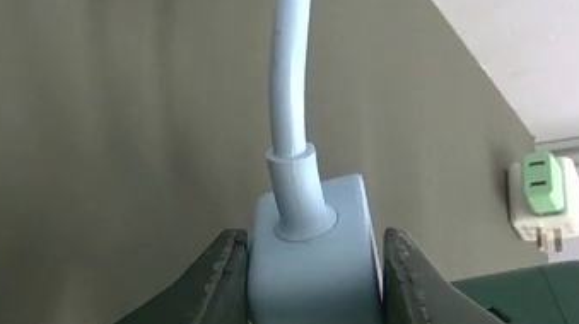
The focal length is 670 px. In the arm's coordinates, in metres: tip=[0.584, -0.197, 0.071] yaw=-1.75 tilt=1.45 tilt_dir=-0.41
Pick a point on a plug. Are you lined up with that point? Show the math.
Plug: pixel (543, 183)
Spot straight below the gripper: (144, 272)
Error right in the image ≈ 0.389 m
Error up in the image ≈ 0.165 m
Image right, in the arm's axes = (cos(yaw), sin(yaw)) = (cos(-1.75), sin(-1.75)) = (-0.178, -0.984)
Image up, in the arm's axes = (-sin(yaw), cos(yaw)) = (0.984, -0.178)
Move = error right × image right + error up × image up = 0.389 × (-0.178, -0.984) + 0.165 × (0.984, -0.178) = (0.093, -0.412) m
Goal = tip + move = (0.584, -0.197) + (0.093, -0.412) = (0.677, -0.609) m
Distance to move = √(0.093² + (-0.412)²) = 0.422 m
Lined up (within 0.02 m)? 0.422 ≥ 0.02, so no
